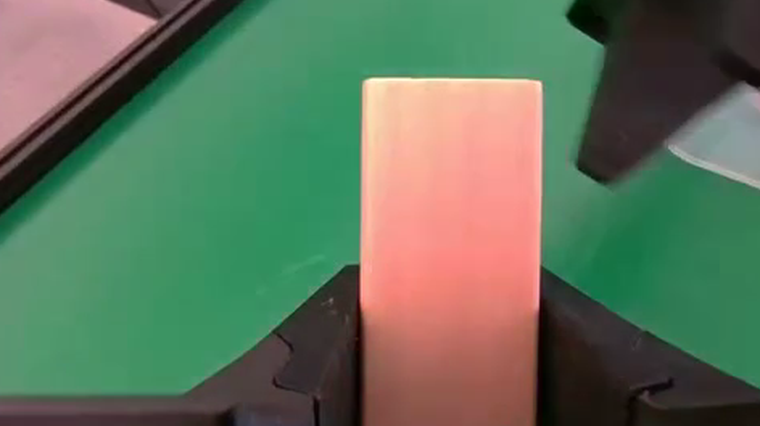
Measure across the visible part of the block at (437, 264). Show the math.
True size ≈ 2.7 cm
Edge pixels: (360, 264), (537, 266)
Size in the image = √((537 − 360)² + (266 − 264)²) = 177 px
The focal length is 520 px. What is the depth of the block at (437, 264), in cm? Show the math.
Depth = focal length × true size / size in the image = 520 × 2.7 / 177 = 7.9 cm
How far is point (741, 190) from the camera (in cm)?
27.4
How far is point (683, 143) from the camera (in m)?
0.29
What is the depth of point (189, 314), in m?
0.26
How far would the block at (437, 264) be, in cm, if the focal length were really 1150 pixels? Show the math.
Depth = focal length × true size / size in the image = 1150 × 2.7 / 177 = 17.5 cm
